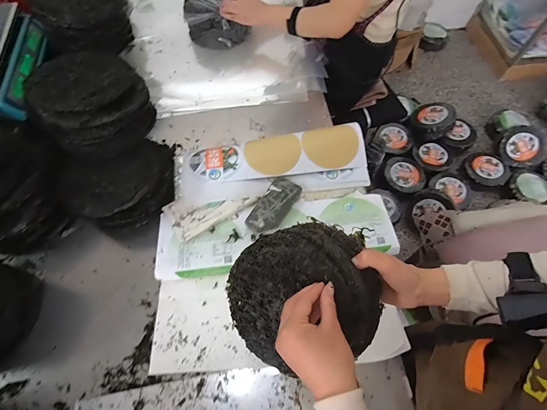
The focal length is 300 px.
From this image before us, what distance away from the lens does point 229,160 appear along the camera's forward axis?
712mm

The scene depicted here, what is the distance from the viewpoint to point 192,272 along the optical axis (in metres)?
0.62

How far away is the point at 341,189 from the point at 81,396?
651mm

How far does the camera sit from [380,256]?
1.291 feet

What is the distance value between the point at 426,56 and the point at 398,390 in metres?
2.16

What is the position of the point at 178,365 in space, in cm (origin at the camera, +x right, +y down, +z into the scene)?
(-17.5, 29.6, 56.1)

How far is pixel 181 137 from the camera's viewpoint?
810 mm

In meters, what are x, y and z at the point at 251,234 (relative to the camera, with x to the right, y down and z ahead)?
(-0.047, 0.062, 0.653)

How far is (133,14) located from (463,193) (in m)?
1.58

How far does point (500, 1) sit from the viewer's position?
2.04 metres

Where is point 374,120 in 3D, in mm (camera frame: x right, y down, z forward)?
(371, -308, 1115)

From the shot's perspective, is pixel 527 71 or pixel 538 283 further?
pixel 527 71

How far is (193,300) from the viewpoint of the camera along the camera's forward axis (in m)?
0.62

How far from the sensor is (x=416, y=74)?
77.92 inches

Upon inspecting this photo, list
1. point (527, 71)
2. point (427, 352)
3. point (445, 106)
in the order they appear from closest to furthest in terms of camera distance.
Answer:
1. point (427, 352)
2. point (445, 106)
3. point (527, 71)

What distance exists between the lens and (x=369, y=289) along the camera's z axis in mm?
393

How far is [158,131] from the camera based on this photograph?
32.55 inches

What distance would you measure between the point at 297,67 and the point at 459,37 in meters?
1.78

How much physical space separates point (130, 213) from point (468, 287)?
1.998 feet

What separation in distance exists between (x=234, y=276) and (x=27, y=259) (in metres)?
0.50

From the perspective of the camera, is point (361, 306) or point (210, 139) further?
point (210, 139)

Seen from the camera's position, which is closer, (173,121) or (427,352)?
(427,352)

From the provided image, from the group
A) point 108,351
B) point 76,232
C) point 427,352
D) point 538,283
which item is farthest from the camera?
point 76,232
